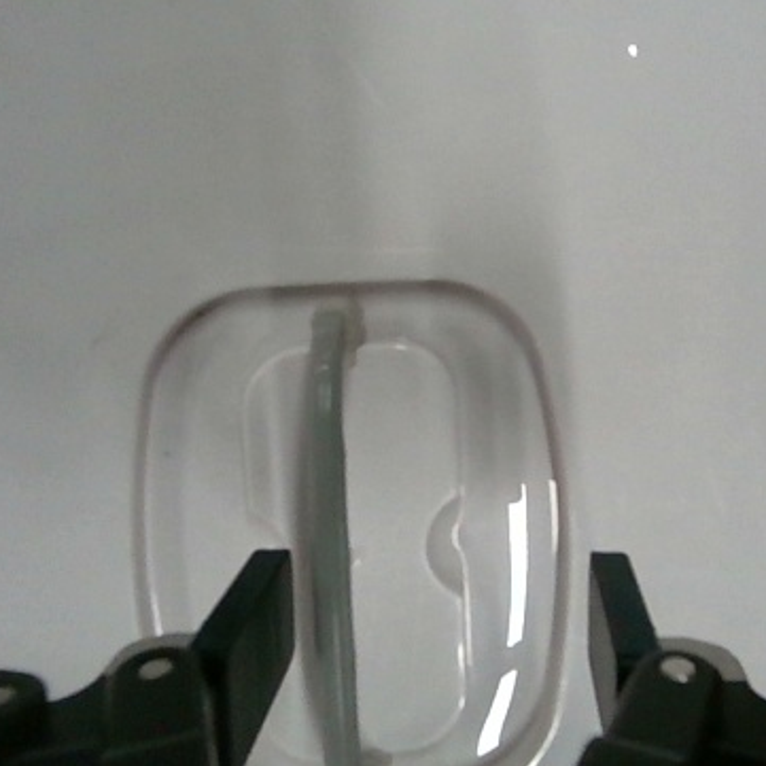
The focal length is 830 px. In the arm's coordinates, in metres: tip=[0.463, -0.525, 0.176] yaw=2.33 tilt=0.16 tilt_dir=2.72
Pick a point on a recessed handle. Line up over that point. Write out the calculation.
Recessed handle: pixel (332, 514)
Spot straight below the gripper: (429, 574)
Gap right in the image: about -0.022 m
Gap up in the image: about 0.016 m
Image right, in the arm's axes = (cos(yaw), sin(yaw)) = (cos(2.33), sin(2.33)) = (-0.688, 0.725)
Image up, in the arm's axes = (-sin(yaw), cos(yaw)) = (-0.725, -0.688)
Move = gap right * image right + gap up * image up = -0.022 * (-0.688, 0.725) + 0.016 * (-0.725, -0.688) = (0.004, -0.027) m
New position = tip + move = (0.463, -0.525) + (0.004, -0.027) = (0.467, -0.552) m
Length of the move = sqrt(0.004^2 + (-0.027)^2) = 0.027 m
Lined up before the move (within 0.02 m)? 0.027 >= 0.02, so no
